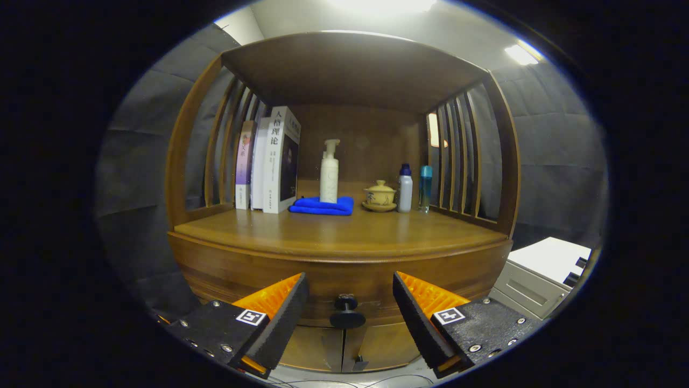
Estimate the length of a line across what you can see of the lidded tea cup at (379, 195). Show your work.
Physical span ≈ 7.2 cm
Edge pixels: (365, 195), (394, 195)
Span in pixels = 394 - 365 = 29 px
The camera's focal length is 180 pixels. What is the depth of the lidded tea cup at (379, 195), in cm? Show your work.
Distance = focal length × physical span / span in pixels = 180 × 7.2 / 29 = 44.7 cm
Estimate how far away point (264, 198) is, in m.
0.34
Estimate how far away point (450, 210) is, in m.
0.40
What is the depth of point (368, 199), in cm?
43.6
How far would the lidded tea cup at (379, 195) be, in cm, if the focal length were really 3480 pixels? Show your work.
Distance = focal length × physical span / span in pixels = 3480 × 7.2 / 29 = 864.0 cm
